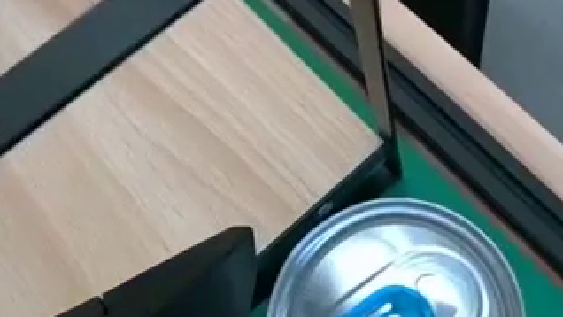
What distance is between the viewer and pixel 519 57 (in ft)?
3.679

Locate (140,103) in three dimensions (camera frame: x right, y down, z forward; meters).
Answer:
(-0.056, -0.022, 0.248)

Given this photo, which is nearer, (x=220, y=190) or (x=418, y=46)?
(x=220, y=190)

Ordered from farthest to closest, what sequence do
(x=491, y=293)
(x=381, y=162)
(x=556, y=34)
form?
(x=556, y=34)
(x=381, y=162)
(x=491, y=293)

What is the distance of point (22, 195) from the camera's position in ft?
0.814

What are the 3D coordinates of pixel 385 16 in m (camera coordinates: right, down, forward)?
(0.050, -0.068, 0.270)

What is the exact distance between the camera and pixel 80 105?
0.255m

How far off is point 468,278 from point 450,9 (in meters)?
0.867

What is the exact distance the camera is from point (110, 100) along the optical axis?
253 millimetres

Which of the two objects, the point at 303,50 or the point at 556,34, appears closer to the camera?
the point at 303,50

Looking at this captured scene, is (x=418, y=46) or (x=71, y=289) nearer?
(x=71, y=289)

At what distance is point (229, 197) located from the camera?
0.226m

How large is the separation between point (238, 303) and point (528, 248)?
0.569 feet

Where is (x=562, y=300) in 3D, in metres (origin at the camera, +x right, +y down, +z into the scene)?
(0.117, 0.060, 0.224)

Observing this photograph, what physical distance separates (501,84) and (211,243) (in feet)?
3.686

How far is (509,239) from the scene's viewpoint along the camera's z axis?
0.761 feet

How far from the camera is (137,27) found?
0.093m

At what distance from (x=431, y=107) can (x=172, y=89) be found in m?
0.110

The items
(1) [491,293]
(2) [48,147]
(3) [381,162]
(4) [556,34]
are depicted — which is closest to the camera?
(1) [491,293]

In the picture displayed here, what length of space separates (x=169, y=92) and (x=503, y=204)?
146mm

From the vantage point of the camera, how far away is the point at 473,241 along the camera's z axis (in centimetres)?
11.3

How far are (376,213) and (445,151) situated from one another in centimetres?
13.1

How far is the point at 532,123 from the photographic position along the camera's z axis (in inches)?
9.67
